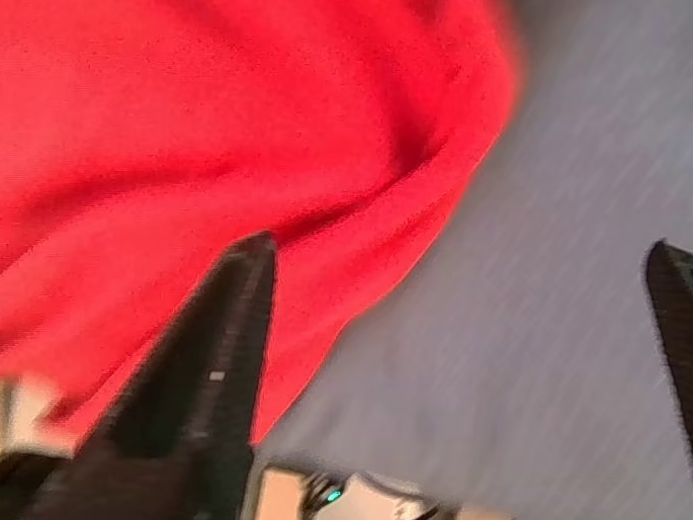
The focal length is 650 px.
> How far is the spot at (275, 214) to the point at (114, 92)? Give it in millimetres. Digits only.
49
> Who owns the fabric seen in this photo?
Can't tell from the photo.
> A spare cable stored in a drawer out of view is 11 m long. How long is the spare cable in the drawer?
11 m
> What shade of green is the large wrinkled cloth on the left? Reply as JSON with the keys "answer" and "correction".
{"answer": null, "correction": "The large wrinkled cloth is red, not green."}
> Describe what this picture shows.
A bright red, wrinkled cloth lies on a grey surface, with dark gripper fingers reaching in from the left and right and a small glowing green light near the bottom edge.
